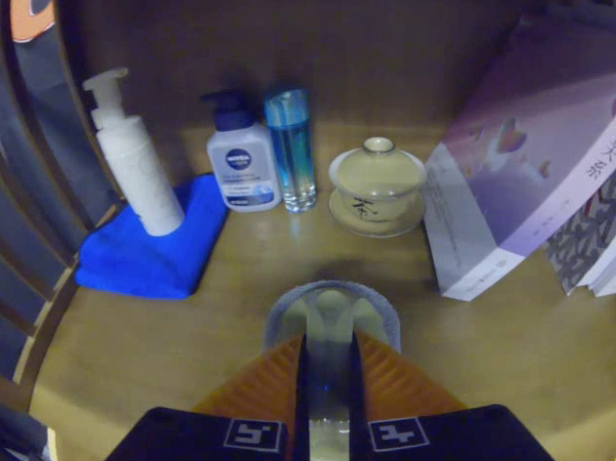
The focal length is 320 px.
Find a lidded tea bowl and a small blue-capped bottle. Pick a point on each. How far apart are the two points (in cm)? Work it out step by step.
Lidded tea bowl: at (376, 184), depth ≈ 23.5 cm
Small blue-capped bottle: at (242, 160), depth ≈ 25.7 cm
Difference across the image ≈ 11.3 cm
Depth difference = 25.7 − 23.5 = 2.2 cm
Distance = √(difference across the image² + depth difference²) = √(11.3² + 2.2²) = 11.5 cm
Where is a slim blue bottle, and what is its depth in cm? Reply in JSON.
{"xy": [290, 146], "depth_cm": 24.8}
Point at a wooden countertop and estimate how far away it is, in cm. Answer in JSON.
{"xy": [153, 343], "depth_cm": 18.8}
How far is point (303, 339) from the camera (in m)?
0.129
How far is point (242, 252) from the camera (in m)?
0.262
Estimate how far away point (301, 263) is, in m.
0.251
